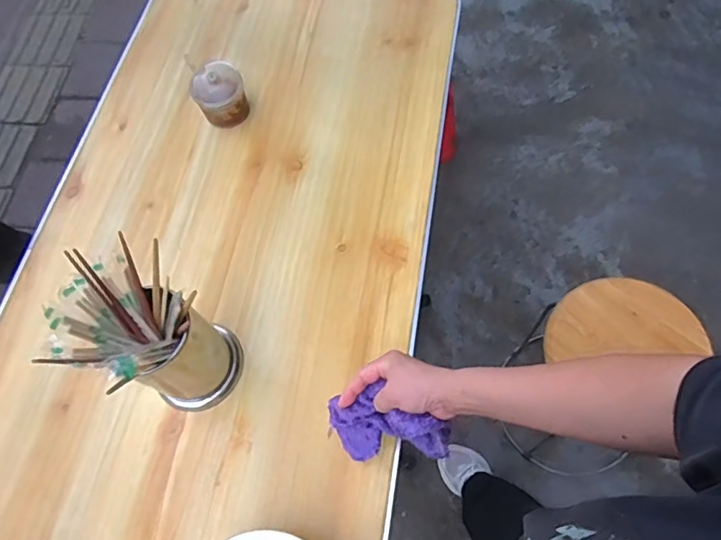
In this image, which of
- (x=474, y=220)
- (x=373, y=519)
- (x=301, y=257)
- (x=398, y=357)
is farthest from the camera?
(x=474, y=220)

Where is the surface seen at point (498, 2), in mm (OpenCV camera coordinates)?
(514, -994, 1933)

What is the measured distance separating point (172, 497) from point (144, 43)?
79.0 cm

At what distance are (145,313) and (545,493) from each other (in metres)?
1.051

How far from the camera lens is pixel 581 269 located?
1.449 meters

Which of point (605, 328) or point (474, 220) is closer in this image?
point (605, 328)

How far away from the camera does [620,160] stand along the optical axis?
1.605 m

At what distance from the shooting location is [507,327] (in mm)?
1410

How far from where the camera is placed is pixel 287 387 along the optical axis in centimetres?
68.5

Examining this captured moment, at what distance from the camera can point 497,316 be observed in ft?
4.658

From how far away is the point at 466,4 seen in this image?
6.421 ft

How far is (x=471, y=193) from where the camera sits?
1613 millimetres

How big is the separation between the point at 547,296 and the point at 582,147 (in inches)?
21.12

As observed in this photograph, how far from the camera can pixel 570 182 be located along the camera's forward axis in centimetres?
158.5

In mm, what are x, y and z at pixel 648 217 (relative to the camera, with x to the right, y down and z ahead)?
(831, -152, 1485)

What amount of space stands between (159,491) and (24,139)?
2041 millimetres

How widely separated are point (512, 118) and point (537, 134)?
9.6 centimetres

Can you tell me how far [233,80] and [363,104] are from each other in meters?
0.209

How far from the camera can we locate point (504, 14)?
1916mm

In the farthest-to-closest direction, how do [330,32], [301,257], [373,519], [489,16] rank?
[489,16], [330,32], [301,257], [373,519]

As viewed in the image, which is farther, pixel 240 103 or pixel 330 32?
pixel 330 32

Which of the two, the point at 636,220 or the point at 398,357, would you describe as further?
the point at 636,220

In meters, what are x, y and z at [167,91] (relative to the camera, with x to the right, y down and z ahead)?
(-0.332, -0.308, 0.924)
